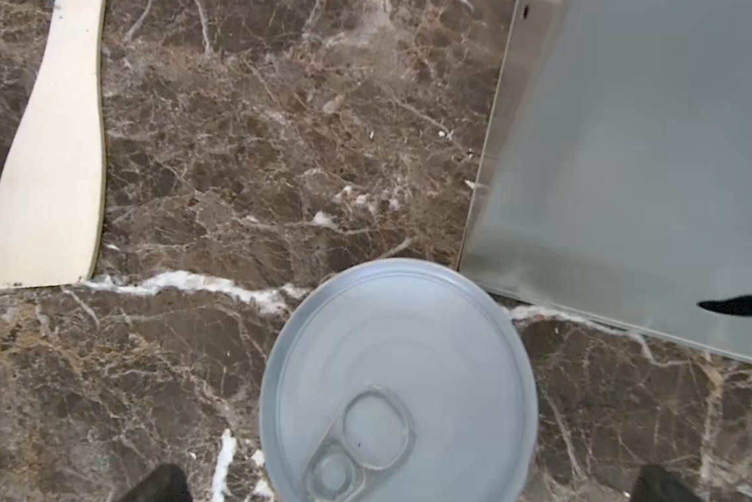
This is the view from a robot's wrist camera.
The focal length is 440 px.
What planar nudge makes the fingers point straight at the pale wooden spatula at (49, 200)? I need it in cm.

Left: 16.0 centimetres and up: 1.2 centimetres.

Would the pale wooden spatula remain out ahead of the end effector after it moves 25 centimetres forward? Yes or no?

No.

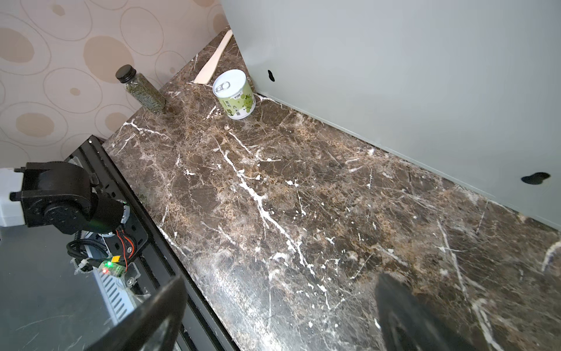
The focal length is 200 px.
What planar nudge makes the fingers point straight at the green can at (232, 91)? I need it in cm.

Left: 9.1 centimetres and up: 4.6 centimetres.

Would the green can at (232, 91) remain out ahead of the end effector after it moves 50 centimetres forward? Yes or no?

No.

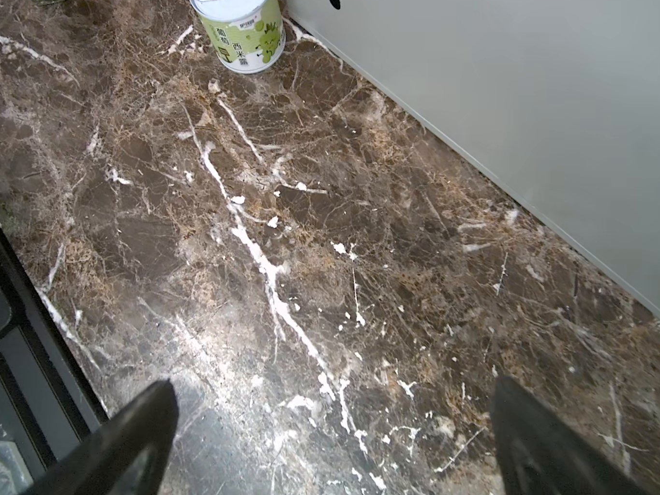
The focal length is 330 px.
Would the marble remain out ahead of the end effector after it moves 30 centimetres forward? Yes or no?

No.

